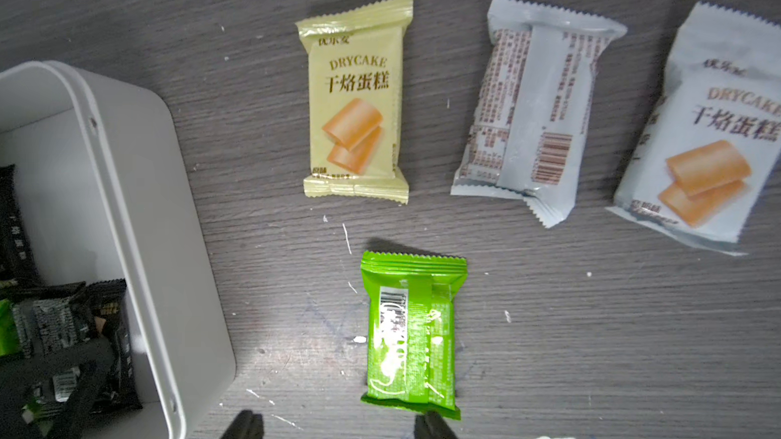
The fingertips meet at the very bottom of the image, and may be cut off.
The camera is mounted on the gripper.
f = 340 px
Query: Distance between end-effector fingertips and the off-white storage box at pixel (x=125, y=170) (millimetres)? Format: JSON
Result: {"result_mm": 142}
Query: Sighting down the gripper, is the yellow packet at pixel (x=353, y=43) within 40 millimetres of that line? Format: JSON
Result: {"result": false}
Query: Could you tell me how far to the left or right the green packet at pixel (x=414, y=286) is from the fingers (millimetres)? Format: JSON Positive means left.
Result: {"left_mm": -33}
